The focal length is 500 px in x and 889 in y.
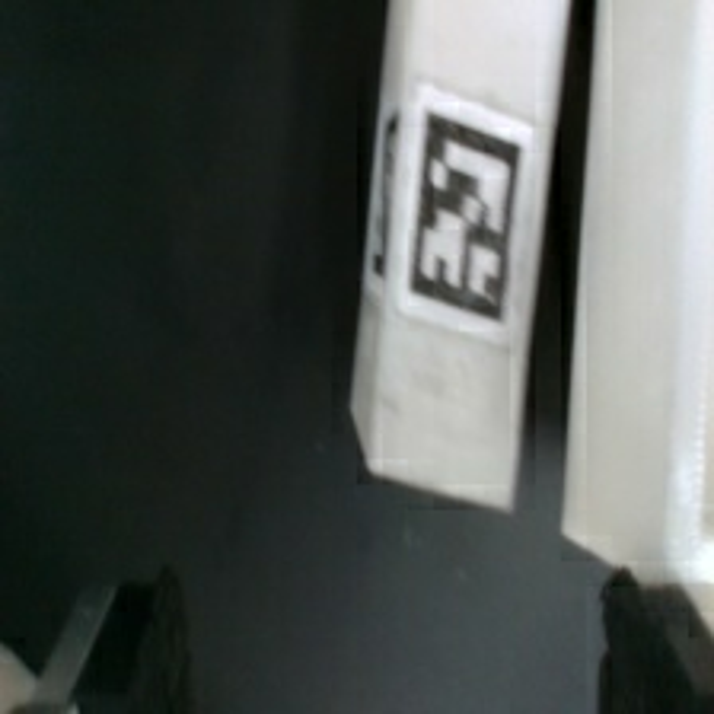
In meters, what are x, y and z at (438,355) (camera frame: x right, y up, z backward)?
(0.016, 0.000, -0.106)

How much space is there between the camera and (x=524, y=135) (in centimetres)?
10.4

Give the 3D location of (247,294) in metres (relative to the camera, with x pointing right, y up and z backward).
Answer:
(-0.028, 0.008, -0.124)

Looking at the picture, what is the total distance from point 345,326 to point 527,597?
0.067 metres

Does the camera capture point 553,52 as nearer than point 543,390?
Yes

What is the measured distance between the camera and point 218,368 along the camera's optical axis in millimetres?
125

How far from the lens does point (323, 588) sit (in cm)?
13.3

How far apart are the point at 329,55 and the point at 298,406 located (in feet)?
0.162

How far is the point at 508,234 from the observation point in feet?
0.346

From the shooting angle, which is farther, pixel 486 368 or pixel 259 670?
pixel 259 670

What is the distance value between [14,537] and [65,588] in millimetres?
14

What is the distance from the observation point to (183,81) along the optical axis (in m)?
0.118

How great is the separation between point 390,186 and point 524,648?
0.282 feet

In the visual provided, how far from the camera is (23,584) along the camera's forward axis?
12.3cm

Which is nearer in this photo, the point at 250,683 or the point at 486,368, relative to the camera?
the point at 486,368

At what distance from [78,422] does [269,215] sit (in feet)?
0.176

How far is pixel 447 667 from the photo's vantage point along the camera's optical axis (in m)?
0.139

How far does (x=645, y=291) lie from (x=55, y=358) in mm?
133

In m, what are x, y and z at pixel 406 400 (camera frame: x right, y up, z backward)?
(0.009, -0.006, -0.105)

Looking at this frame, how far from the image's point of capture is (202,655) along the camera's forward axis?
13.0 cm

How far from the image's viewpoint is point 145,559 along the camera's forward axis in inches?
4.96
